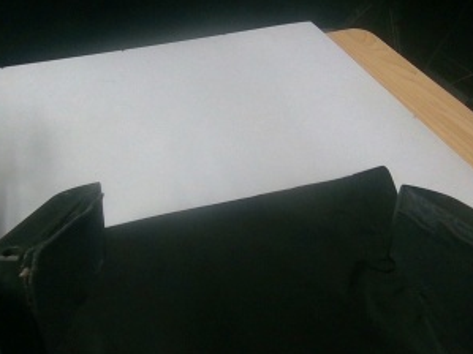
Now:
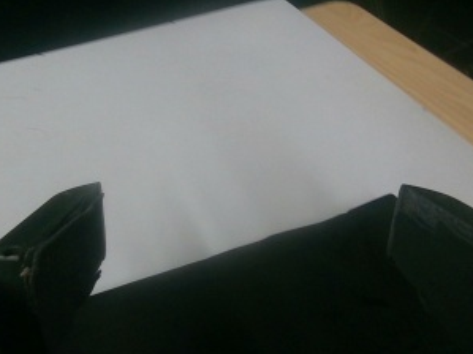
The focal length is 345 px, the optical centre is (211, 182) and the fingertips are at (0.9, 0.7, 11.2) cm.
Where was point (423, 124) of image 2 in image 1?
[411, 127]
